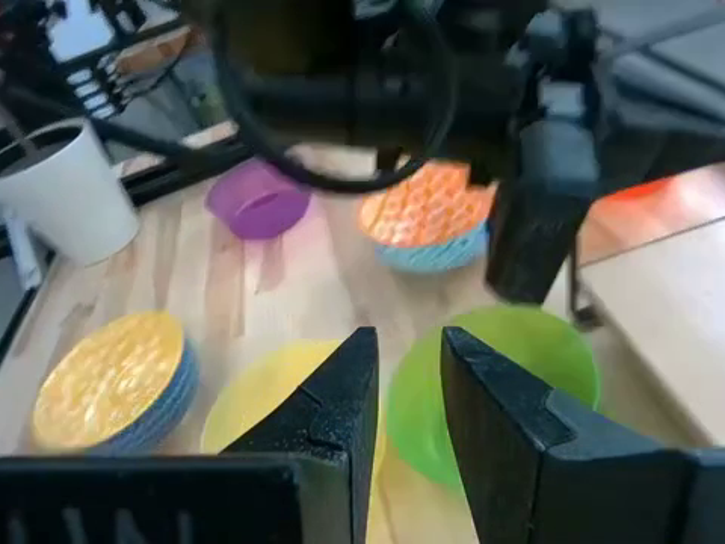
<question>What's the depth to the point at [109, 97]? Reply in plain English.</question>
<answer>The depth is 171.1 cm.</answer>
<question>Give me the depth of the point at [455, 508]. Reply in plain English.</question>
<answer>Roughly 27.6 cm from the viewpoint.</answer>
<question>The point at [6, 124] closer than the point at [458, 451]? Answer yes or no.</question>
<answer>no</answer>
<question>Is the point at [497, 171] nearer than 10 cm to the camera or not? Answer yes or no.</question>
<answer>no</answer>
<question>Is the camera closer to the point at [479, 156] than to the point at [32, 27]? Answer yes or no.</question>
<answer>yes</answer>
